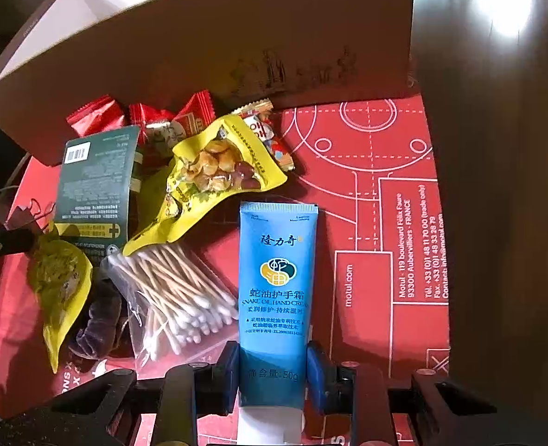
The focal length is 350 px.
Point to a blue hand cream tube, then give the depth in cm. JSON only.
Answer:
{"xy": [277, 270], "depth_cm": 14.9}

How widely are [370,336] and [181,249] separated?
0.121 meters

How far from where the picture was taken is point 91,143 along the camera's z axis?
0.763ft

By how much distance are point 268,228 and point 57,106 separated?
0.693ft

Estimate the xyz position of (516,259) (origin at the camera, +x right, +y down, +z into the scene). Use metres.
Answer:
(0.676, 0.081, 0.794)

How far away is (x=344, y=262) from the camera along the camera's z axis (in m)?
0.198

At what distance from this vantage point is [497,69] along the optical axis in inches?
43.55

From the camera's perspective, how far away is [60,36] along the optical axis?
31.0 cm

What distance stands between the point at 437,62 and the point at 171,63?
1.299 metres

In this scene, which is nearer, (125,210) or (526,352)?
(125,210)

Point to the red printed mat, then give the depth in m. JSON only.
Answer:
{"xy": [391, 223], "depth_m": 0.203}

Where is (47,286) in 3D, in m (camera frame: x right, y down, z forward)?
(-0.159, 0.040, 0.203)

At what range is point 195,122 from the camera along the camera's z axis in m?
0.238

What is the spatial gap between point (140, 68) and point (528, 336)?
3.238 ft

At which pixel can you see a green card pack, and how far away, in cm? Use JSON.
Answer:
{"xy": [96, 182], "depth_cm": 22.5}

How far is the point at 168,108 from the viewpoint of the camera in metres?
0.249

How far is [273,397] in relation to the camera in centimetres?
12.5

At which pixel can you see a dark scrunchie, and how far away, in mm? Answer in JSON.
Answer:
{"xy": [98, 330], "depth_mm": 183}

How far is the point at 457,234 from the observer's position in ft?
2.817

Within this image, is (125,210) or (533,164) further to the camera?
(533,164)

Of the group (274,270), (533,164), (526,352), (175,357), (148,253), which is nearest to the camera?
(274,270)
